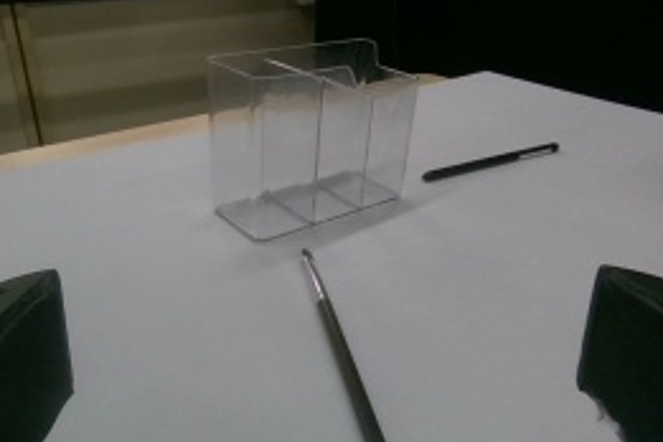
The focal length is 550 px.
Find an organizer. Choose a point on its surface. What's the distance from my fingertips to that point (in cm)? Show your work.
Where the fingertips would meet: at (317, 290), depth ~ 11.4 cm
Organizer: at (311, 107), depth ~ 31.2 cm
Forward = object depth - fingertip depth = 31.2 - 11.4 = 19.8 cm
Right of the fingertips ~ 1.3 cm
Down from the fingertips ~ -9.0 cm
Distance = sqrt(forward**2 + right**2 + down**2) = sqrt(19.8**2 + 1.3**2 + (-9.0)**2) = 21.8 cm
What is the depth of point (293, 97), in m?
0.300
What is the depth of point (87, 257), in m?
0.324
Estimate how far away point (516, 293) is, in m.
0.298
